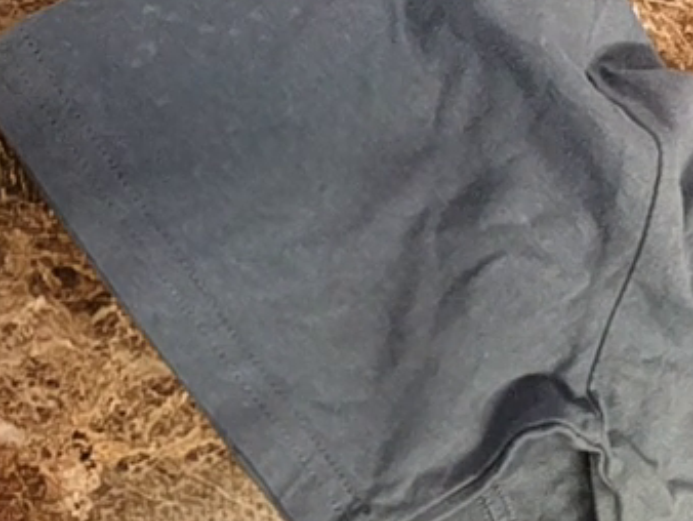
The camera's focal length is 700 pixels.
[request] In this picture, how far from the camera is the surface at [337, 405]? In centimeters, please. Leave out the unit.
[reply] 19.4
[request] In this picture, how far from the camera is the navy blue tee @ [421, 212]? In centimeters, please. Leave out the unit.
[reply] 19.3
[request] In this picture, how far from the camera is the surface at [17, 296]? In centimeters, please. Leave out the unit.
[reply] 17.1
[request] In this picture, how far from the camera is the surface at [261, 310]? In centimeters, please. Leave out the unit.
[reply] 18.6
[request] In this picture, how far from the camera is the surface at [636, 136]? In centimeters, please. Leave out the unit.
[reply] 17.2
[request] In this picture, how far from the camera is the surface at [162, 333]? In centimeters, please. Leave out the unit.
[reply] 17.6
